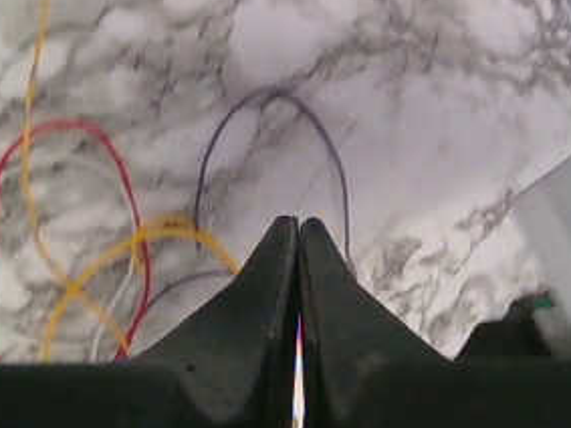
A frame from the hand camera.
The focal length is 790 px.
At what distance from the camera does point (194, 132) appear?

It's about 34.6 cm away.

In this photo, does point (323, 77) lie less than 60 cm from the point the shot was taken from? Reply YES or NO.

YES

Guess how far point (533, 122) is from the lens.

Estimated at 59.3 cm.

